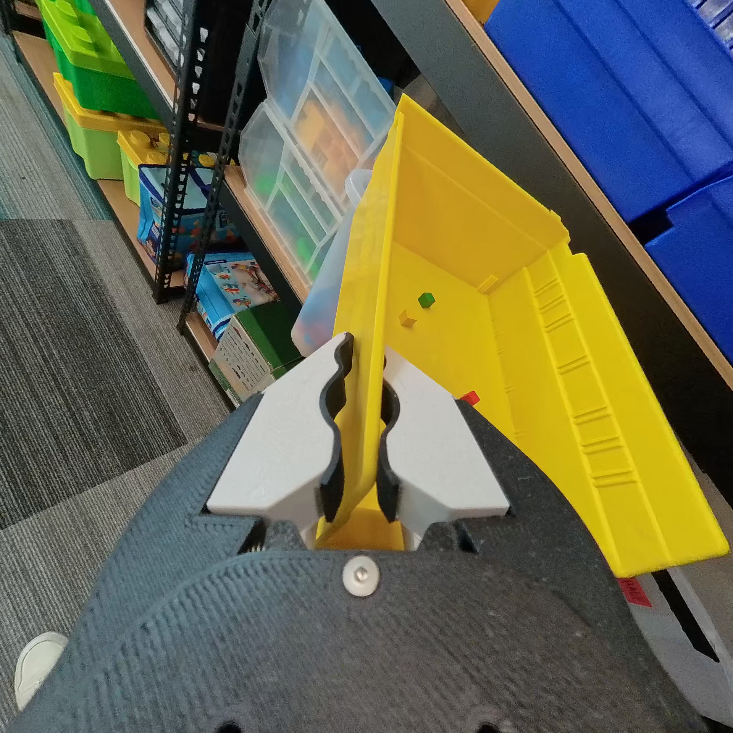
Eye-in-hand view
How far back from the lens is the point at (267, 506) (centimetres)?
About 6.4 centimetres.
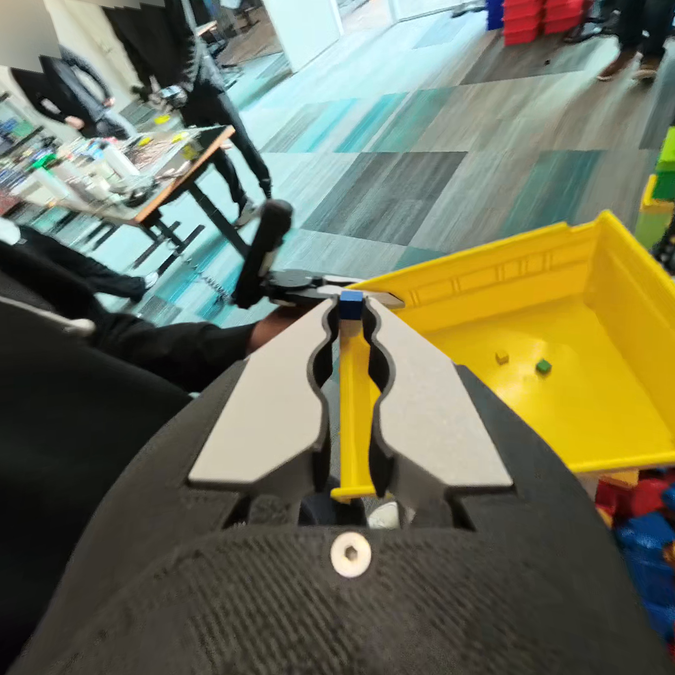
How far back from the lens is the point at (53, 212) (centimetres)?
About 490.8 centimetres.
